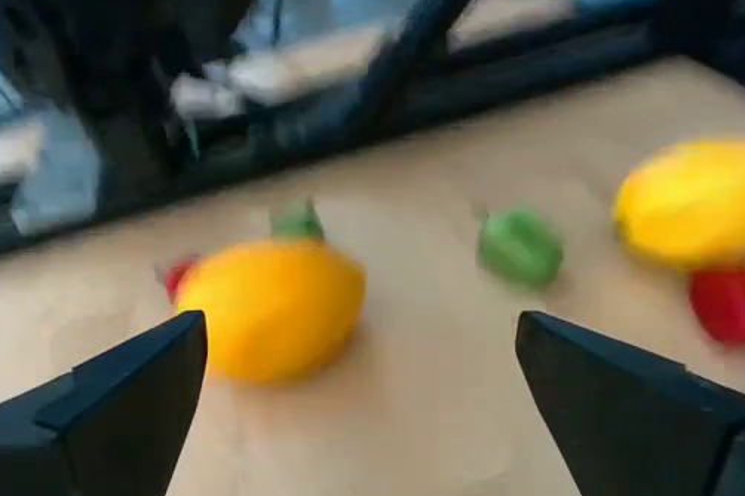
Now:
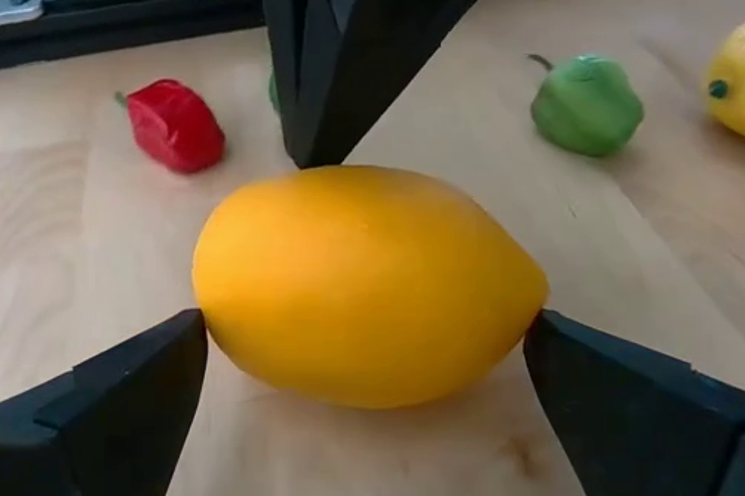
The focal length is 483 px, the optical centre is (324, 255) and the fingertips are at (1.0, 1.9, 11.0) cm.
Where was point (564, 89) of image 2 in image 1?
[498, 237]
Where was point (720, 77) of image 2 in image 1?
[619, 218]
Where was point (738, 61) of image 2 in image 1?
[631, 205]
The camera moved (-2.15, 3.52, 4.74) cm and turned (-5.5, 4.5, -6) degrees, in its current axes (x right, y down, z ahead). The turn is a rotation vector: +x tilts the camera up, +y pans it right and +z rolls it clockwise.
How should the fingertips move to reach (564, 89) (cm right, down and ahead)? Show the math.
In image 1: (498, 237)
Lens distortion: small
With the camera's turn undone = (498, 237) rotated by (5.5, -4.5, 6) degrees = (461, 207)
Shift in y = 207 - 89 = 118 px
Pixels from centre = 207 - 255 = -48 px
Depth = (focal length * move down - pixels from centre * move ahead) / shift = (483 * 3.52 - (-48) * 4.74) / 118 = (1700.16 - (-227.52)) / 118 = 1927.68 / 118 = 16.3 cm
Right of the camera = (x - centre x) * depth / focal length = (564 - 324) * 16.3 / 483 = 8.1 cm
Down from the camera = (y - centre y) * depth / focal length = (89 - 255) * 16.3 / 483 = -5.6 cm
From the fingertips = (right, down, depth) - fingertips = (8.1, -5.6, 16.3) - (1.0, 1.9, 11.0) = (7.1, -7.5, 5.3) cm
Between the fingers? no
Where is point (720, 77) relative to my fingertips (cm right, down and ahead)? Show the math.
In image 1: (619, 218)
Lens distortion: small
With the camera's turn undone = (619, 218) rotated by (5.5, -4.5, 6) degrees = (576, 202)
Shift in x = 576 - 720 = -144 px
Pixels from centre = 576 - 324 = 252 px
Depth = (focal length * move right - pixels from centre * move ahead) / shift = (483 * (-2.15) - 252 * 4.74) / (-144) = (-1038.45 - 1194.48) / (-144) = -2232.93 / (-144) = 15.5 cm
Right of the camera: about 12.9 cm
Down from the camera: about -5.8 cm
From the fingertips = (right, down, depth) - fingertips = (12.9, -5.8, 15.5) - (1.0, 1.9, 11.0) = (11.9, -7.7, 4.5) cm
Between the fingers? no
